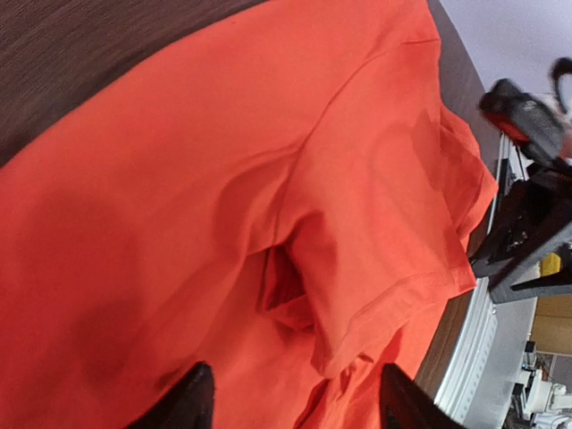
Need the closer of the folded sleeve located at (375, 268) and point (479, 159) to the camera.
the folded sleeve located at (375, 268)

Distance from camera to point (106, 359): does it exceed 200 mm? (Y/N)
N

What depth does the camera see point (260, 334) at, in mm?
118 mm

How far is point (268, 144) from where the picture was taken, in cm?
11.6 cm

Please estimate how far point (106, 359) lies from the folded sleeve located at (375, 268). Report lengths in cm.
12.0 cm

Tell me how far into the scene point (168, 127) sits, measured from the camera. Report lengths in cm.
9.4 cm

